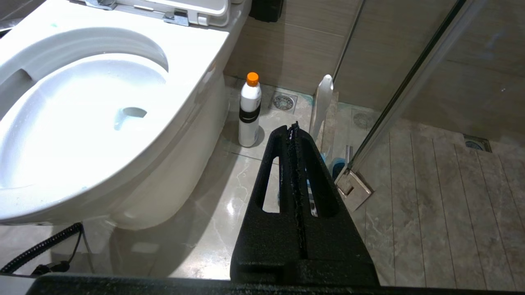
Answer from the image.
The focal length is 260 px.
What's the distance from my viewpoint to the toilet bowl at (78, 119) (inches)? Approximately 22.8 inches.
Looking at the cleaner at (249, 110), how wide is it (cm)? That'd be about 6.3 centimetres.
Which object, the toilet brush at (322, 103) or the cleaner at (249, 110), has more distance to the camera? It would be the cleaner.
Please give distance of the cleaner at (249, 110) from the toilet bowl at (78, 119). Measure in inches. Somewhere around 16.4 inches.
